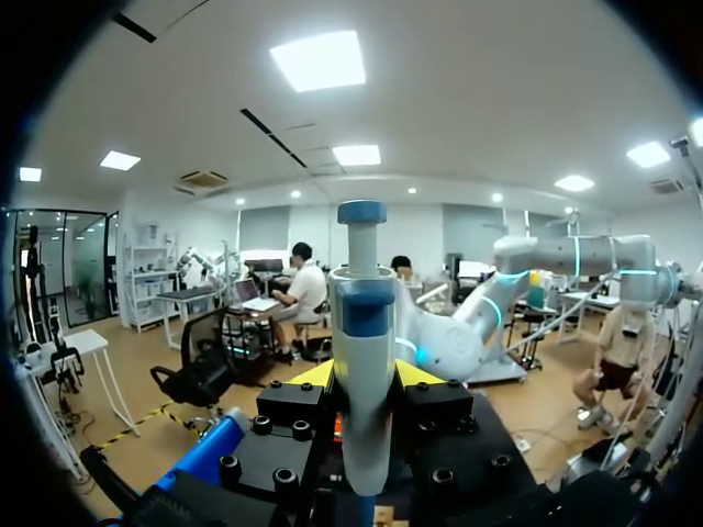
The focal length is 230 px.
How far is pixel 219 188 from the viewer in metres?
3.737

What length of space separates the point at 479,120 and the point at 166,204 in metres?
5.372

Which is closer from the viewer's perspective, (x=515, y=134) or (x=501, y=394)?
(x=501, y=394)

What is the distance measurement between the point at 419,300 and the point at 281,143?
8.062 ft

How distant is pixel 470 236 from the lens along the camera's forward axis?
5122mm

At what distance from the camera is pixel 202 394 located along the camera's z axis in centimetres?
91.2

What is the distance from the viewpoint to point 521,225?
16.126 feet

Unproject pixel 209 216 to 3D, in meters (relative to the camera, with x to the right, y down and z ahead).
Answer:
(-3.757, -1.416, 4.734)

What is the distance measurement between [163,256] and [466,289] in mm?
6260

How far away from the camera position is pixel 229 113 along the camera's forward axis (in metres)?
1.571

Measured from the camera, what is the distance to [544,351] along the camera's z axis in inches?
95.16

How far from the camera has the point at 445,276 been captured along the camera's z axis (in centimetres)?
515.7

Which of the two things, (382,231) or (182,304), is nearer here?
(182,304)

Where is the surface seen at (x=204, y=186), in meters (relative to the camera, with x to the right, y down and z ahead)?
(-2.972, -1.671, 3.456)

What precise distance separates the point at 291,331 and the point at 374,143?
105.05 inches

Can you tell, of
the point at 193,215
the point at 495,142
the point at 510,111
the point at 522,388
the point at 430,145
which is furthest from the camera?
the point at 193,215

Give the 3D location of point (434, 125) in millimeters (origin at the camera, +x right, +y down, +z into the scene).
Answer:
(785, -1611, 2069)

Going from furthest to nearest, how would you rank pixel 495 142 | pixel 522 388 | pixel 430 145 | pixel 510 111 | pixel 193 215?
pixel 193 215
pixel 430 145
pixel 495 142
pixel 522 388
pixel 510 111

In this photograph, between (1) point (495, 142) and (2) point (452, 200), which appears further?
(2) point (452, 200)

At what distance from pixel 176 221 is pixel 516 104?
19.015ft

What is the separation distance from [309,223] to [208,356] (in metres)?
4.730

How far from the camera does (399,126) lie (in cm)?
216.2

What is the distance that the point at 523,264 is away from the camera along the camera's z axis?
495 millimetres
